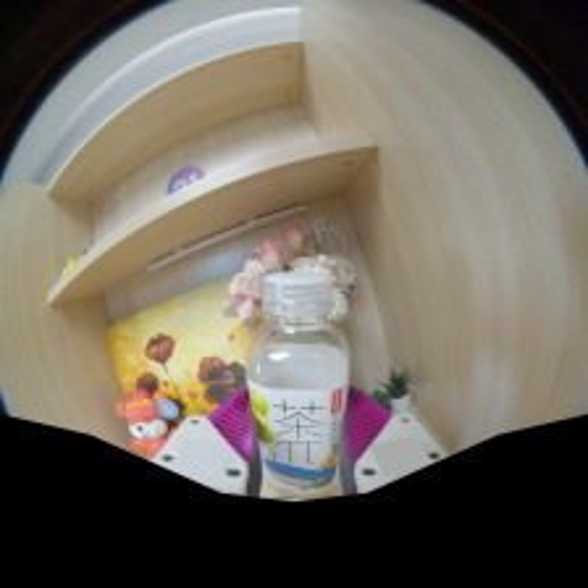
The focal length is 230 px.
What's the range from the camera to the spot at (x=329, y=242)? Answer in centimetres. 50.8 cm
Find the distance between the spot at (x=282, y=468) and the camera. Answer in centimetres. 10.5 cm
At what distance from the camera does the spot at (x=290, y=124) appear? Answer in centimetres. 47.4 cm
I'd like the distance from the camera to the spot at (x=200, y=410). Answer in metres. 0.457 m
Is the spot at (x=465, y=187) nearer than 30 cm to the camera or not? yes
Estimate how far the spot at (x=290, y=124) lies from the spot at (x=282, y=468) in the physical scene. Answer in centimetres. 65.2 cm
